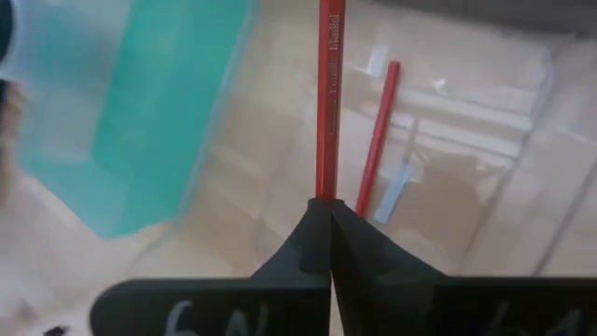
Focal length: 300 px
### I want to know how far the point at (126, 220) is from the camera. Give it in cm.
26.1

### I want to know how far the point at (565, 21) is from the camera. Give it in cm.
16.1

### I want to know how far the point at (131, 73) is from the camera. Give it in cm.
32.0

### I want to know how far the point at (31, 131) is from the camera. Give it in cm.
31.0

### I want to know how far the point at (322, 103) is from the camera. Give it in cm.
8.6

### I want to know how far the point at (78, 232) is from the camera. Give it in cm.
36.8

